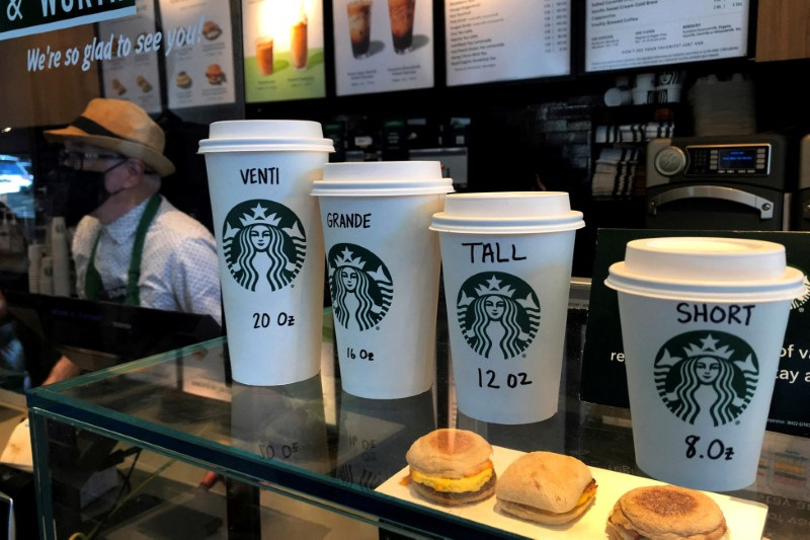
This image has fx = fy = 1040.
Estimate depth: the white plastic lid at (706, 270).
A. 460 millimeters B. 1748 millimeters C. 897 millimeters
A
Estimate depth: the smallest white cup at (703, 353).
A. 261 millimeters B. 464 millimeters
B
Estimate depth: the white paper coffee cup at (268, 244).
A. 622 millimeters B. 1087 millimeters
A
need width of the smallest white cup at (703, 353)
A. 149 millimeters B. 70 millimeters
B
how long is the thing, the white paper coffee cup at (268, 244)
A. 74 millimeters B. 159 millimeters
B
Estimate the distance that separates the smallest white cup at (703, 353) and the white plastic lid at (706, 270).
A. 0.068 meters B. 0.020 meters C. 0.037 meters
C
